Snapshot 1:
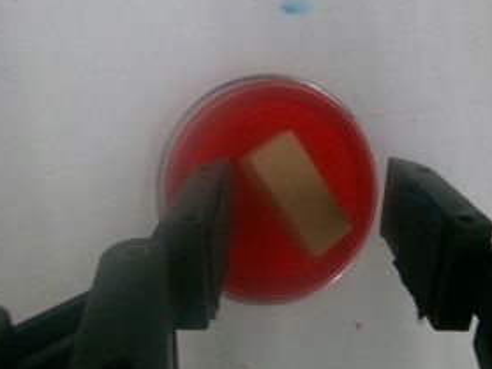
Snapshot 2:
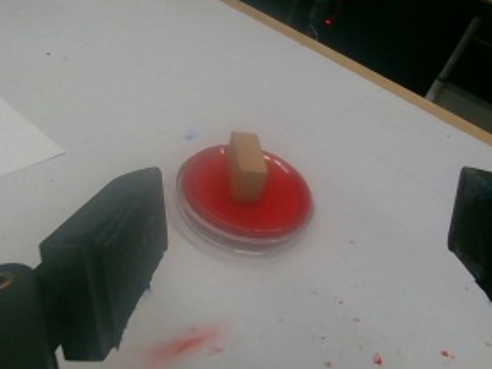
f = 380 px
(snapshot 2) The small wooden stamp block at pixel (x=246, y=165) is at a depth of 198 mm.
